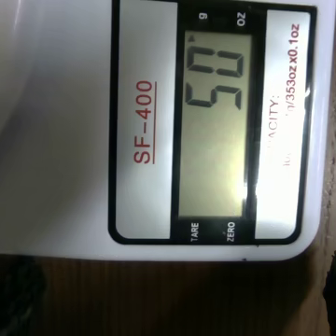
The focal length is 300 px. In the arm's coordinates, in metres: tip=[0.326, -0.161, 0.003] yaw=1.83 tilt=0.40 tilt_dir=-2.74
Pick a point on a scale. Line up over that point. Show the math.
Scale: at (26, 195)
Spot straight below the gripper: (184, 264)
Gap right in the image ~ -0.045 m
Gap up in the image ~ 0.026 m
Image right, in the arm's axes = (cos(yaw), sin(yaw)) = (cos(1.83), sin(1.83)) = (-0.256, 0.967)
Image up, in the arm's axes = (-sin(yaw), cos(yaw)) = (-0.967, -0.256)
Move = gap right * image right + gap up * image up = -0.045 * (-0.256, 0.967) + 0.026 * (-0.967, -0.256) = (-0.014, -0.050) m
Target = tip + move = (0.326, -0.161) + (-0.014, -0.050) = (0.312, -0.211) m
Distance to move = sqrt((-0.014)**2 + (-0.050)**2) = 0.052 m
Lined up already (within 0.02 m)? 0.052 >= 0.02, so no
